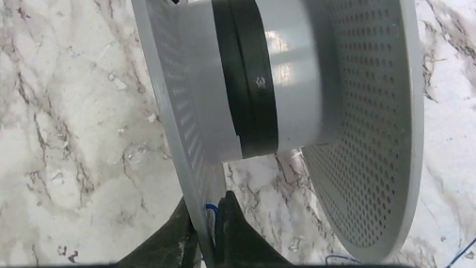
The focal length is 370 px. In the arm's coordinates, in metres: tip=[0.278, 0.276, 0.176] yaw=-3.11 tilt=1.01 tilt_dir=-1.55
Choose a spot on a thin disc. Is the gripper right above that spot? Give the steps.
Thin disc: pixel (365, 176)
Where the gripper would land: (224, 202)
Offset right in the image ≈ 0.058 m
Offset up in the image ≈ 0.008 m
Image right, in the arm's axes = (cos(yaw), sin(yaw)) = (cos(-3.11), sin(-3.11)) = (-1.000, -0.032)
Image up, in the arm's axes = (-sin(yaw), cos(yaw)) = (0.032, -1.000)
Move = offset right × image right + offset up × image up = 0.058 × (-1.000, -0.032) + 0.008 × (0.032, -1.000) = (-0.058, -0.010) m
Target = tip + move = (0.278, 0.276) + (-0.058, -0.010) = (0.220, 0.266) m
Length of the move = √((-0.058)² + (-0.010)²) = 0.059 m
Lined up (within 0.02 m)? 0.059 ≥ 0.02, so no
